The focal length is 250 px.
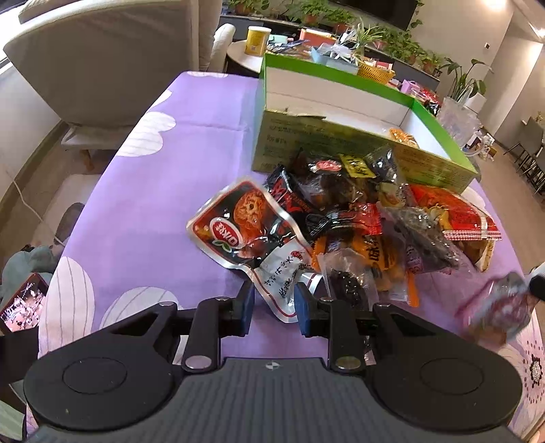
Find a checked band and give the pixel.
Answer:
(453,214)

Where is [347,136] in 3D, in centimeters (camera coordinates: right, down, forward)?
(6.9, -8.5, 21.8)

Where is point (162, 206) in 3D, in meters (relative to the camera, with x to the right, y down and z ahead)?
(-0.092, -0.019, 0.200)

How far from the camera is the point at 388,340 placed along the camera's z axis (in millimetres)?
67

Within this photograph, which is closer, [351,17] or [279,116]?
[279,116]

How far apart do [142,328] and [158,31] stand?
0.57m

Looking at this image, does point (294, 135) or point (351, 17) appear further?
point (351, 17)

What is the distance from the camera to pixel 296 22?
1789 millimetres

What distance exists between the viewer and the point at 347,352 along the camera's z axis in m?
0.06

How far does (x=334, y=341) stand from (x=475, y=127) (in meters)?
0.51

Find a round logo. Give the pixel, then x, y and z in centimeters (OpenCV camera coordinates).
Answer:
(233, 230), at (-2.9, 0.1, 18.5)

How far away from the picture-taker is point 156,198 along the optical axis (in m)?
0.20

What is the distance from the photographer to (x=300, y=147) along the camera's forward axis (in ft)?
0.75

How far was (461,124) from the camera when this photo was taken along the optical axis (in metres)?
0.35

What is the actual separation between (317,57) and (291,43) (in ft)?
0.53

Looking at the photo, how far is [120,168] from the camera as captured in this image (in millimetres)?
216

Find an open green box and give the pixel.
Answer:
[341, 153]

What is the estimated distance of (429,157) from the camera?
232 millimetres

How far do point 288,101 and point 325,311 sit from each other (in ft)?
1.16

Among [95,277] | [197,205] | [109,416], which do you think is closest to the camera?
[109,416]
